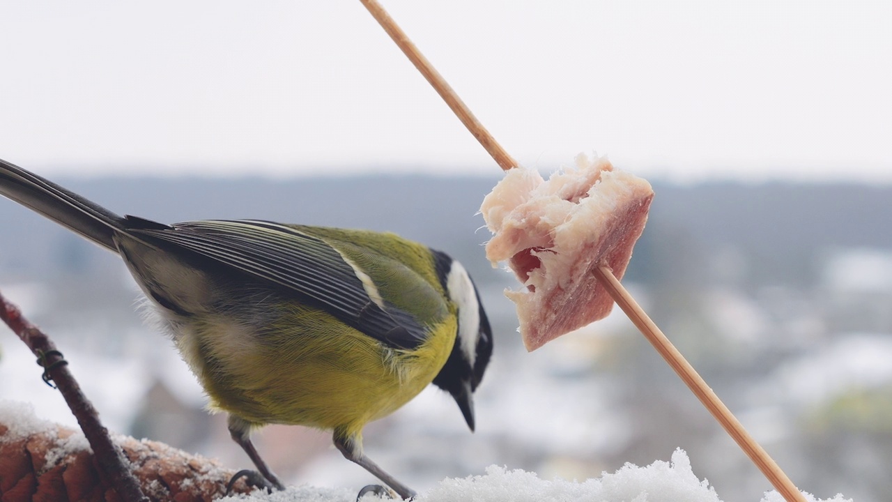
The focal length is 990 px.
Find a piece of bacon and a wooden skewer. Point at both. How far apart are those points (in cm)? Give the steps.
Piece of bacon: pixel (564, 240), depth ≈ 21.3 cm
Wooden skewer: pixel (697, 385), depth ≈ 20.2 cm
Gap in the image plane ≈ 4.0 cm
Depth gap = 21.3 - 20.2 = 1.1 cm
Distance = √(gap in the image plane² + depth gap²) = √(4.0² + 1.1²) = 4.1 cm
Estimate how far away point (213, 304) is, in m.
0.278
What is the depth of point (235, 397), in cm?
27.8
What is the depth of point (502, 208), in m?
0.226
